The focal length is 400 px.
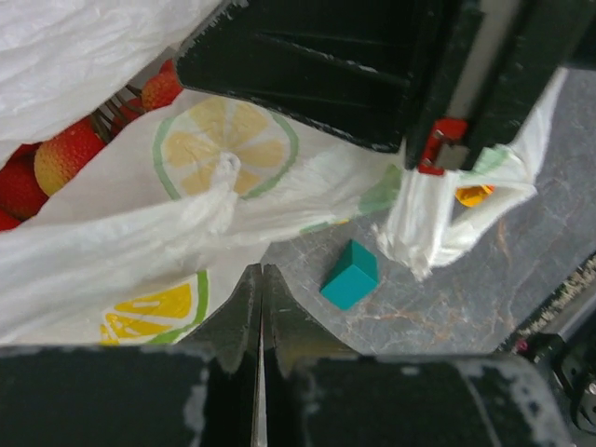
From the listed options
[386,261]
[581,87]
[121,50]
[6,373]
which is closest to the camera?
[6,373]

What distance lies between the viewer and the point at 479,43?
3.41 inches

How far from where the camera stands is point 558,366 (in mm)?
371

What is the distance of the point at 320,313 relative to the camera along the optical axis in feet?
0.967

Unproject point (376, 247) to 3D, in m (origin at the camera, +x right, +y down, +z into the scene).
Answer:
(0.060, 0.018, 0.319)

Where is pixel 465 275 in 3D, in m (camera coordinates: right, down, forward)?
(0.140, 0.044, 0.349)

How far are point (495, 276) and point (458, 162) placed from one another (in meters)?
0.290

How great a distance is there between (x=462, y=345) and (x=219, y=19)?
0.316m

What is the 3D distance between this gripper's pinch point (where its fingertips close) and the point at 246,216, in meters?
0.022

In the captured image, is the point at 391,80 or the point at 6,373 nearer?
the point at 6,373

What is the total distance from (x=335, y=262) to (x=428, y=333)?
99 mm

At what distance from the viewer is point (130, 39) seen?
142 mm

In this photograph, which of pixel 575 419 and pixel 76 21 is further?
pixel 575 419

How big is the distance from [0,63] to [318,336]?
0.444 ft

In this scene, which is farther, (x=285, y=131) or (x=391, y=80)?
(x=285, y=131)

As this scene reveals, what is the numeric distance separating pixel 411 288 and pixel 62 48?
28.1 centimetres

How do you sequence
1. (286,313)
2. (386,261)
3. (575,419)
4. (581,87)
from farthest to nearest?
(581,87) > (575,419) > (386,261) > (286,313)

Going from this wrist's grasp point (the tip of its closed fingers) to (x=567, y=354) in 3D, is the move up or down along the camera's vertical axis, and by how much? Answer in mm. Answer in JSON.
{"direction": "down", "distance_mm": 98}

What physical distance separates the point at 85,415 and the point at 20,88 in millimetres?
142

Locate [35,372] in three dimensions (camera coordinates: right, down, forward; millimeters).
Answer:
(-21, 12, 30)

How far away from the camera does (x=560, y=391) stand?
0.371 m

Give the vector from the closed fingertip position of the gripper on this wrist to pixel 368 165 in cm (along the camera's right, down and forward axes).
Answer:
(3.9, -4.1, 0.6)

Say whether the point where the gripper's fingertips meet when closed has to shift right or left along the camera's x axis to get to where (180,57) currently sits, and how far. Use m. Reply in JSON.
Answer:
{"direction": "left", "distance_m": 0.026}

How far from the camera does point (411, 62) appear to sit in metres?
0.106

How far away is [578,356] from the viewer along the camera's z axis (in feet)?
1.240

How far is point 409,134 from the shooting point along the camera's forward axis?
0.115 metres

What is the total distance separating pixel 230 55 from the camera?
0.126 metres
